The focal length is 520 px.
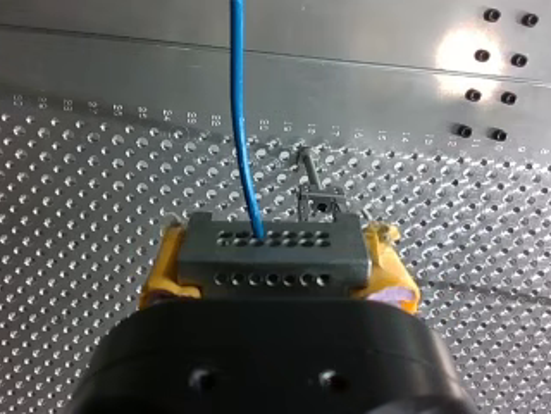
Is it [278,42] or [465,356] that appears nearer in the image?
[278,42]

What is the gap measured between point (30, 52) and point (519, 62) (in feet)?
1.323

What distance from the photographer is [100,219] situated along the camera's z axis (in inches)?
19.01

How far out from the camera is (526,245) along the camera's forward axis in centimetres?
49.1

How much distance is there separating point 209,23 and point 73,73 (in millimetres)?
122

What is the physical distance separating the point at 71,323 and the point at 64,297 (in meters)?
0.030

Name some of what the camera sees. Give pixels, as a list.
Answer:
- grey connector (267,249)
- blue cable (241,111)

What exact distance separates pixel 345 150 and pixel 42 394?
0.411 m

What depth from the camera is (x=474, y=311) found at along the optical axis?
516 mm

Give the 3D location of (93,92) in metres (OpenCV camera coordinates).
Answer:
(-0.154, -0.097, 0.443)

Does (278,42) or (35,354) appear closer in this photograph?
(278,42)

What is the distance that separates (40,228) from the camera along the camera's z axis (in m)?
0.486

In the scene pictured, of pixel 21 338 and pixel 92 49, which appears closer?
pixel 92 49

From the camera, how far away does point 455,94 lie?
1.452ft

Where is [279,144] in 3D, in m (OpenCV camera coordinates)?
(0.004, -0.055, 0.459)

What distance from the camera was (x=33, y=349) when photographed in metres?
0.534

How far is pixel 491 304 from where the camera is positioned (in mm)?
513

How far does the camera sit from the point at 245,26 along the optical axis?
16.73 inches
